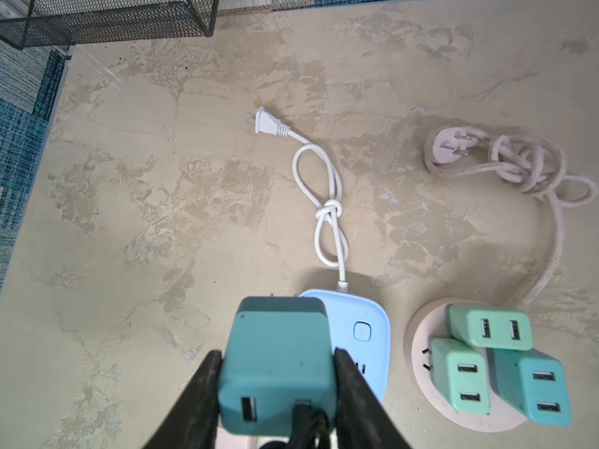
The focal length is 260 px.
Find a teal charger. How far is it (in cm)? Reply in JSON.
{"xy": [277, 372], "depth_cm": 8.5}
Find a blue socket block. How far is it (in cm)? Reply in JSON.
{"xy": [530, 383], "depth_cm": 17.7}
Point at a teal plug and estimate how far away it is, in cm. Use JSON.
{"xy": [487, 326], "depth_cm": 18.9}
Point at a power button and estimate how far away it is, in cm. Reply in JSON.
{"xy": [362, 331], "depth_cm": 24.7}
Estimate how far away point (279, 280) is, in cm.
30.7
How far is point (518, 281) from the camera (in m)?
0.249
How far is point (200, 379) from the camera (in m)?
0.078
